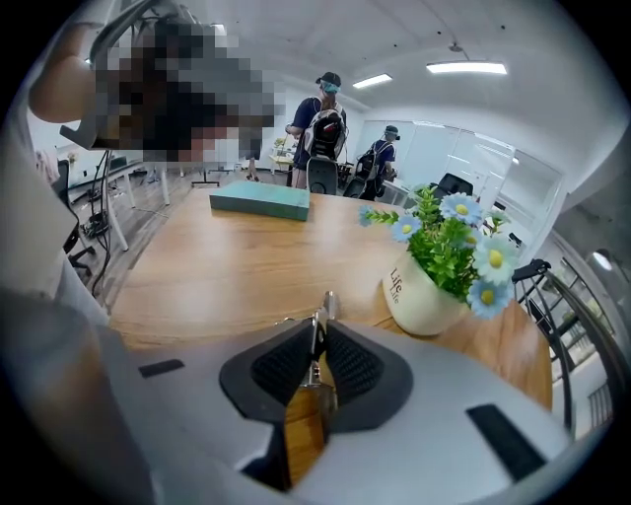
[INFO] closer: point column 198, row 276 or point column 360, row 132: Point column 198, row 276
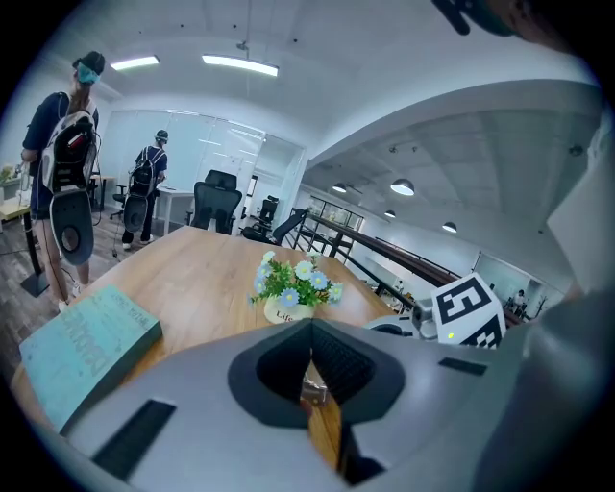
[INFO] closer: point column 347, row 299 or point column 379, row 197: Point column 347, row 299
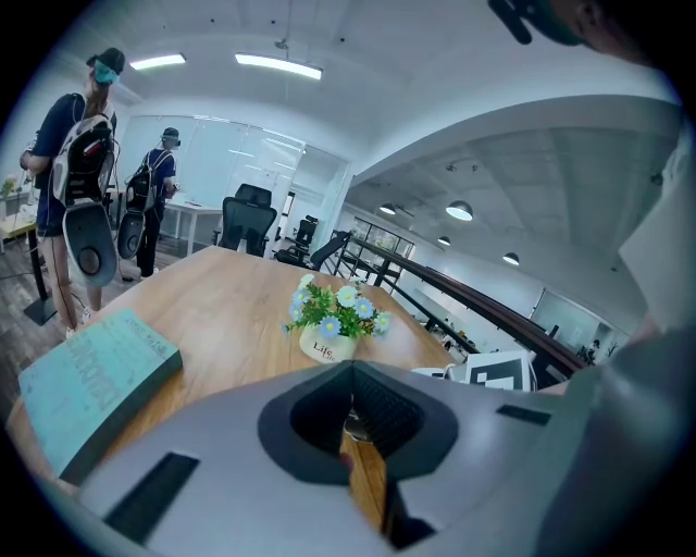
[INFO] closer: point column 234, row 235 or point column 226, row 329: Point column 226, row 329
